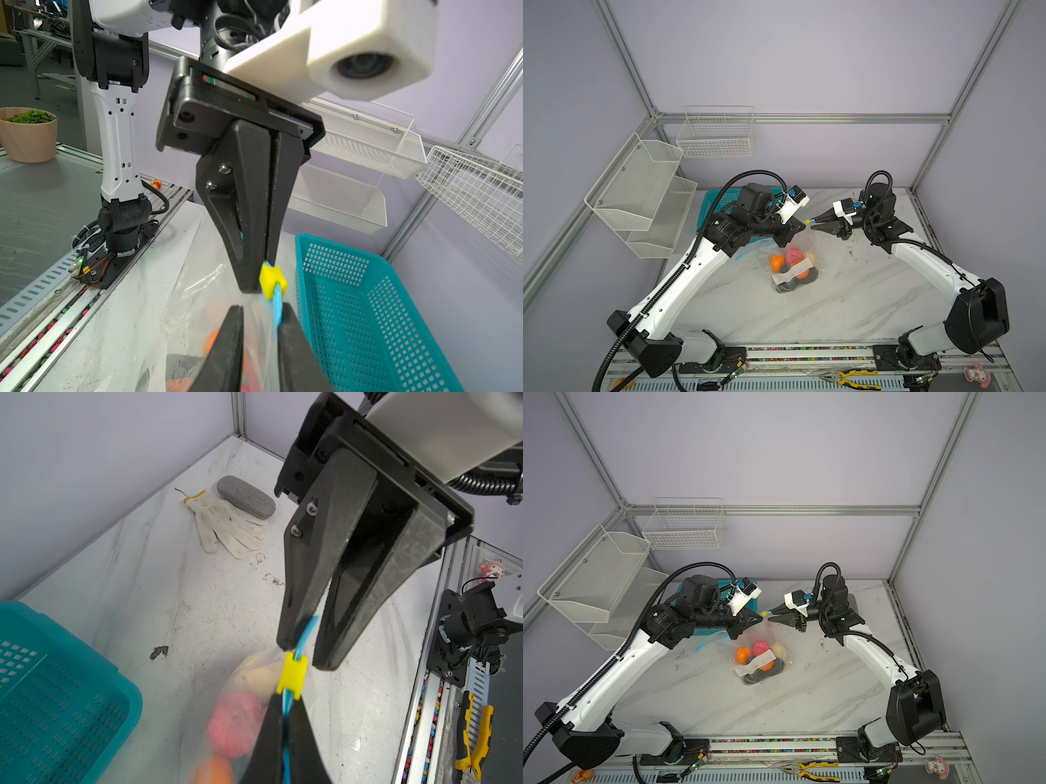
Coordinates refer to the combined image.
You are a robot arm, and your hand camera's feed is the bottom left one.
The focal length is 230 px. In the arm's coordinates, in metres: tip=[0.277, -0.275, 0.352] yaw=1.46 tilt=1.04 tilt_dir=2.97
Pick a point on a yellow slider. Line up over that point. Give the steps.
Yellow slider: at (292, 675)
Where the gripper would land: (267, 729)
Offset right in the image ≈ 0.001 m
Offset up in the image ≈ 0.009 m
Image right, in the arm's axes = (cos(yaw), sin(yaw)) = (cos(1.46), sin(1.46)) = (0.111, 0.994)
Image up, in the arm's axes = (-sin(yaw), cos(yaw)) = (-0.994, 0.111)
Move = offset right · image right + offset up · image up = 0.001 · (0.111, 0.994) + 0.009 · (-0.994, 0.111) = (-0.009, 0.002) m
Target = tip + move = (0.277, -0.275) + (-0.009, 0.002) = (0.268, -0.273) m
Length of the move = √((-0.009)² + 0.002²) = 0.009 m
Lined up before moving (within 0.02 m)? 0.009 < 0.02, so yes
